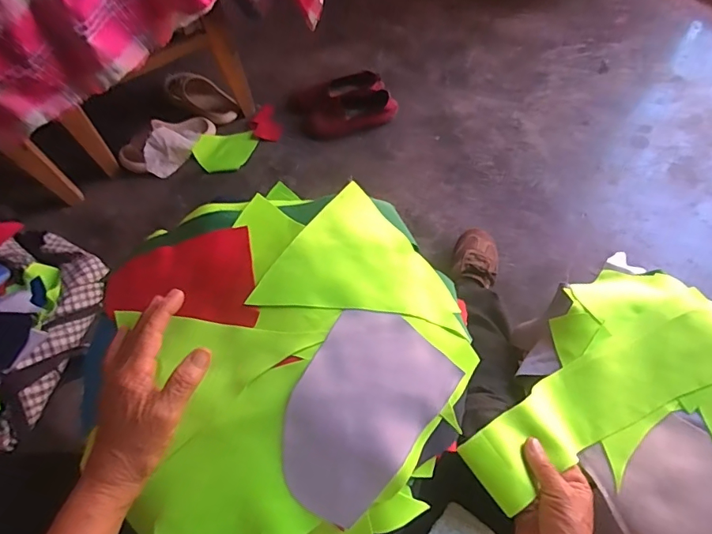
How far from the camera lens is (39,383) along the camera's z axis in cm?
85.1

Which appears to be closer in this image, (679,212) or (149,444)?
(149,444)

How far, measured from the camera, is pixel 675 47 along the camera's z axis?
1.253 meters

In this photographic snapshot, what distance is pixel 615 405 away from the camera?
1.742 ft

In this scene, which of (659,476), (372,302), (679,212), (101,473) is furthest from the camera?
(679,212)

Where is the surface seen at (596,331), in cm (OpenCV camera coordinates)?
(30.0, 8.0, 56.6)

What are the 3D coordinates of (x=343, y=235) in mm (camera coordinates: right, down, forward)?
(-12, -32, 461)

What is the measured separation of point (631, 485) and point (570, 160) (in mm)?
801

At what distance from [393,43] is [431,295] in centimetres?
103.7

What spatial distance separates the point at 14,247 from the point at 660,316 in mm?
1129

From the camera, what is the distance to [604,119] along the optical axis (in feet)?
3.735

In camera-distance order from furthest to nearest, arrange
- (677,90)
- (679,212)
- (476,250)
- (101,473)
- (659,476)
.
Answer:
(677,90), (679,212), (476,250), (659,476), (101,473)

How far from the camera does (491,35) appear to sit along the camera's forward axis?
1.278m

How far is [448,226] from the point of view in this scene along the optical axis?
1.023 meters

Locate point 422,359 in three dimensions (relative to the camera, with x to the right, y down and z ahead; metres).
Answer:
(0.061, 0.084, 0.420)

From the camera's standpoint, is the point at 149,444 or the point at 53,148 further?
the point at 53,148

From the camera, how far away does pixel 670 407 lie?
1.749 ft

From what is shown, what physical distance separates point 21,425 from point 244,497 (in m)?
0.685

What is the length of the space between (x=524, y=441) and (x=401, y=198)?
695mm

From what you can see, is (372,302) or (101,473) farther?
(372,302)

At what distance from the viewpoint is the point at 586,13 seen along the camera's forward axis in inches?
51.65

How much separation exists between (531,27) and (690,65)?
0.435 meters

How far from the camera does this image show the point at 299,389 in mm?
392
